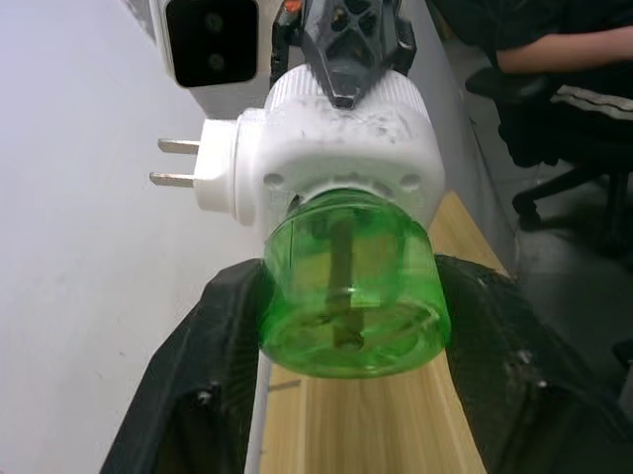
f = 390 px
> farther from camera: the point at (474, 289) than the point at (142, 29)? Reply YES or NO.
NO
> Is the separation between the point at (316, 362) and the camera under 21 centimetres? Reply YES or NO.
YES
> Which one is more distant from the lens: the point at (220, 339) or the point at (273, 262)?
the point at (273, 262)
> How far away does the point at (434, 189) sit from the point where this was shot, in cm? No need to be exact. Write numbers in words.
ten centimetres
> What's the distance to the point at (387, 242) from the camera position, in cm? No need to be exact. Write numbers in words.
eight centimetres
